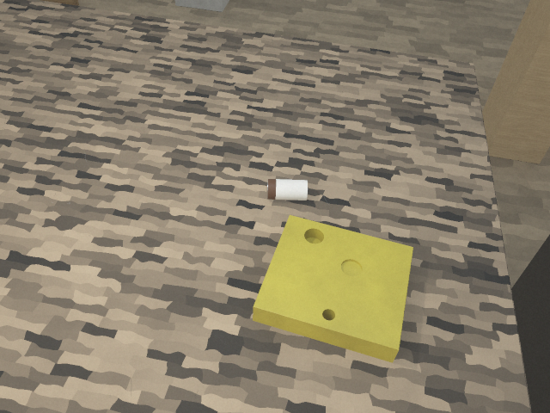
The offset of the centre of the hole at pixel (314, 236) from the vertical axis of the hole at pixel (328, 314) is 0.101 m.
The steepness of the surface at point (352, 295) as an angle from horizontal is 0 degrees.
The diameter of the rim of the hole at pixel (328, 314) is 0.013 m.
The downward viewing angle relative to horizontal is 46 degrees.
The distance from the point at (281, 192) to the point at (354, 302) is 0.177 m.
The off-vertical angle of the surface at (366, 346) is 0 degrees.
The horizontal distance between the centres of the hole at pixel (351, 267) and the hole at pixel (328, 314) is 0.065 m.
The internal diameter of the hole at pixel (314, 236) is 0.022 m.
